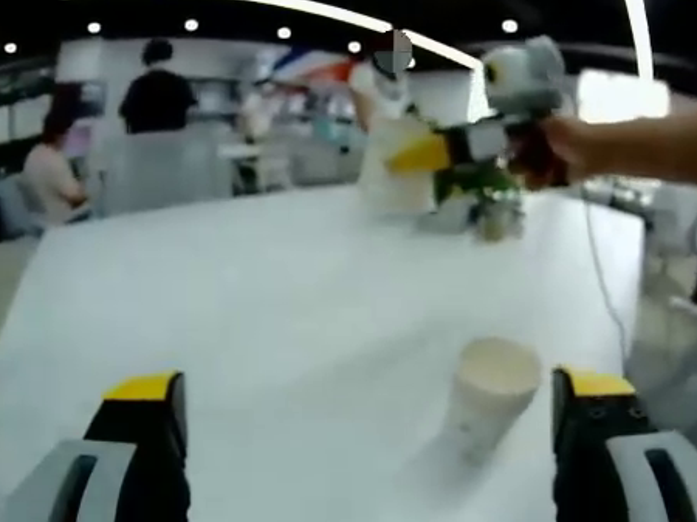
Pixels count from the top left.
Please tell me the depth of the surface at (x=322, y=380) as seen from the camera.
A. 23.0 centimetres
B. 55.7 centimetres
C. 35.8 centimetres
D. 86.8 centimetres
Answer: C.
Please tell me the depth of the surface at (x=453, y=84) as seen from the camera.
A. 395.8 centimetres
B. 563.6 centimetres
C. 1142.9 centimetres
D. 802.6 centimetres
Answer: B.
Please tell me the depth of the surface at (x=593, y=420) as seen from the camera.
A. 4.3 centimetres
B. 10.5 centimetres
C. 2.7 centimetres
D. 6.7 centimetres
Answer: D.
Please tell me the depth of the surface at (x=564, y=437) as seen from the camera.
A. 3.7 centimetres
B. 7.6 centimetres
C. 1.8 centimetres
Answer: B.
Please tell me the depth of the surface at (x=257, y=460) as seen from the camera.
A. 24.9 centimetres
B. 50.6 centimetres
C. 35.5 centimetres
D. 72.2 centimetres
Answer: A.
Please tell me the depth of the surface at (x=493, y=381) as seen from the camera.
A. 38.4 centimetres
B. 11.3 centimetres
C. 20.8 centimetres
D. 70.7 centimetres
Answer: C.
